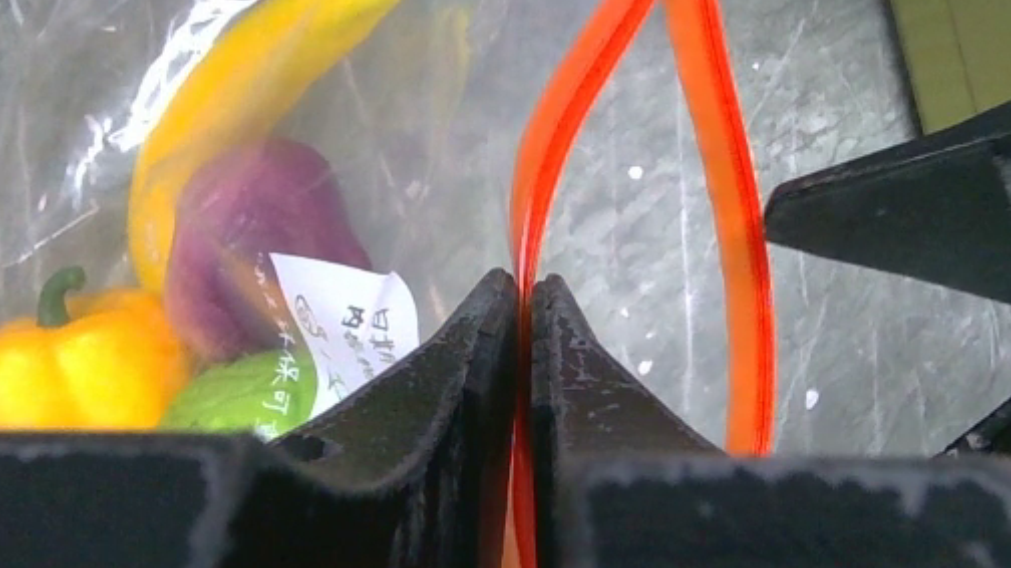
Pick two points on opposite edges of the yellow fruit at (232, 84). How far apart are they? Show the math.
True span: about 3.3 cm
Edge pixels: (201, 59), (277, 121)
Apparent span = sqrt((277 - 201)^2 + (121 - 59)^2) = 98 px
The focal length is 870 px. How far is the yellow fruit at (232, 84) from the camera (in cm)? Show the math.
Depth = focal length * true span / apparent span = 870 * 3.3 / 98 = 29.3 cm
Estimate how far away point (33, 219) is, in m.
0.31
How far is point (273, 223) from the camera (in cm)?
26.8
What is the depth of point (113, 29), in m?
0.33
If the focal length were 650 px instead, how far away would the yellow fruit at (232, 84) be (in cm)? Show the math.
Depth = focal length * true span / apparent span = 650 * 3.3 / 98 = 21.9 cm
